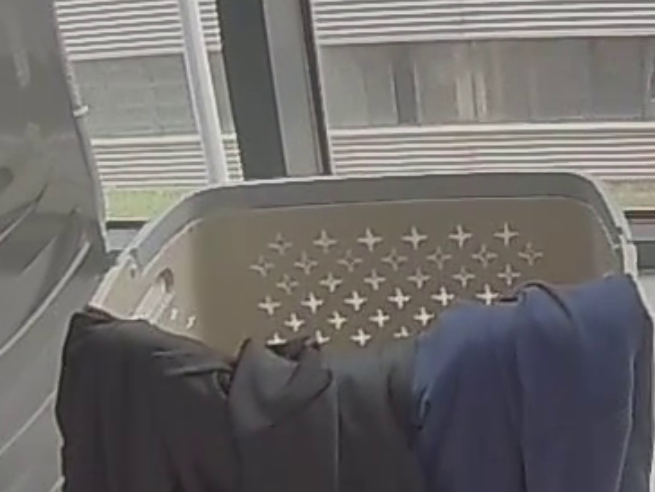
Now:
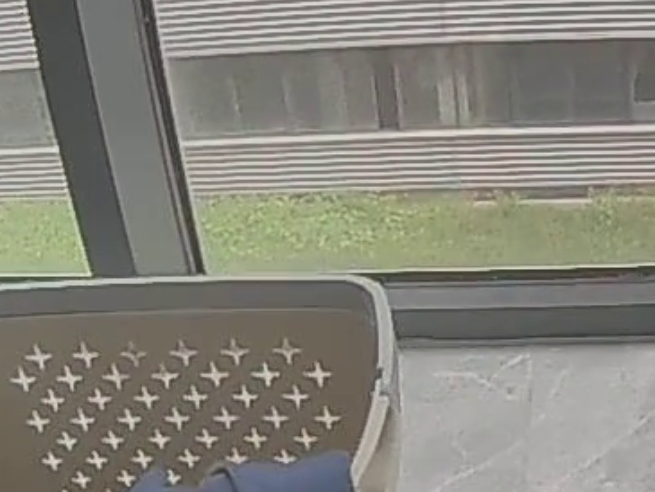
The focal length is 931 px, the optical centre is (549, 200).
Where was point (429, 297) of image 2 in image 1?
hidden
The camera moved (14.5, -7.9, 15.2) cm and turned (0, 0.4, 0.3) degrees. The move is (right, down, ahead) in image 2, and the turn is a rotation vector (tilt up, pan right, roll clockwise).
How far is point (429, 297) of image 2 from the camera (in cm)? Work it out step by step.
Same point in image 1: hidden, so can't triangulate
Depth by eye: about 119.6 cm
